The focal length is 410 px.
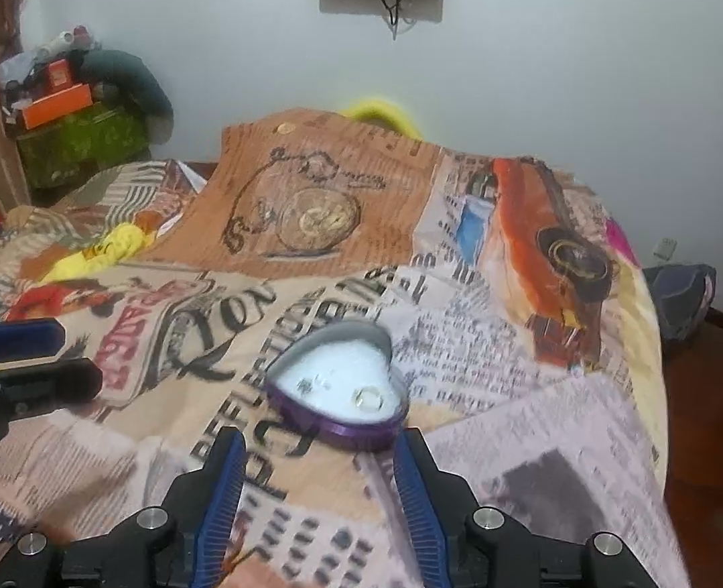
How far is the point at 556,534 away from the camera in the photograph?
0.20m

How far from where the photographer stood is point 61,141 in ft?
3.88

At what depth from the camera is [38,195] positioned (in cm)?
136.7

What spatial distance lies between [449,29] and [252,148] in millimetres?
894

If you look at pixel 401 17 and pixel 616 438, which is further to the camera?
pixel 401 17

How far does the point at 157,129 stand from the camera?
1584 millimetres

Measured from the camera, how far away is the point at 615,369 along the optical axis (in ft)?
1.54

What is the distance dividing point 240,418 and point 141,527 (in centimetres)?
21.1

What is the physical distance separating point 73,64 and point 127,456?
61.66 inches

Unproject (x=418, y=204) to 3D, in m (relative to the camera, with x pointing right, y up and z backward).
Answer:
(0.086, 0.133, -0.608)

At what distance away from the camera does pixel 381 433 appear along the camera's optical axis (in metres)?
0.25

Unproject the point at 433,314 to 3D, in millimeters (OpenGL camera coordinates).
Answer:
(65, -17, -367)

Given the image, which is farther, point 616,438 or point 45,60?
point 45,60

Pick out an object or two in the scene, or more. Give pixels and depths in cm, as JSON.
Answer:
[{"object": "purple heart-shaped jewelry box", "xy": [338, 391], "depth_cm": 27.8}, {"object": "newspaper-print bedspread", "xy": [529, 432], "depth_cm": 27.6}, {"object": "bed", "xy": [563, 432], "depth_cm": 27.5}]

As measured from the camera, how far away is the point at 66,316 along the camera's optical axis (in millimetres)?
343

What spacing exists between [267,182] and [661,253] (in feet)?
4.94

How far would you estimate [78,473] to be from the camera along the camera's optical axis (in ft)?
0.72

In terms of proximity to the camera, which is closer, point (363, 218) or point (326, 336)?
point (326, 336)
